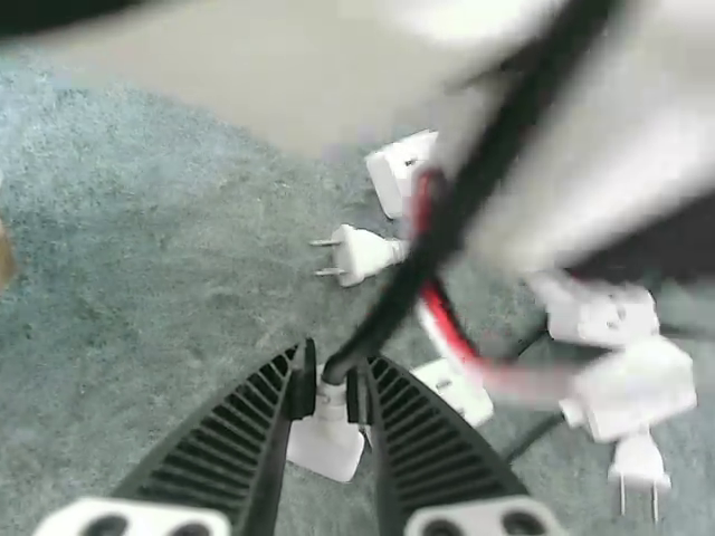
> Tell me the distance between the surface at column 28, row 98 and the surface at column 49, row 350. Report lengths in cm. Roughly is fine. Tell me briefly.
Approximately 10 cm.
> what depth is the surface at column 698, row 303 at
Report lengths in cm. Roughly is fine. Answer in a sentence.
It's about 27 cm away.
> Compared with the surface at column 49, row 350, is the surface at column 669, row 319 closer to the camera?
No
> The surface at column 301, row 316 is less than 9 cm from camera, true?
No
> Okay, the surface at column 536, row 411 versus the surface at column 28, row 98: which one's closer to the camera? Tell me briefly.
The surface at column 28, row 98, it seems.
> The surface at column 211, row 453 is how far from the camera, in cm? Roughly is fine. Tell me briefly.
Roughly 9 cm.
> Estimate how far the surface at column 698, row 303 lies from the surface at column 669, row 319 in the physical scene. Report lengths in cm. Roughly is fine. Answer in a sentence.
That's roughly 2 cm.
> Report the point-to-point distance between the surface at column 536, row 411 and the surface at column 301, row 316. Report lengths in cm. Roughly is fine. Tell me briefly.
About 11 cm apart.
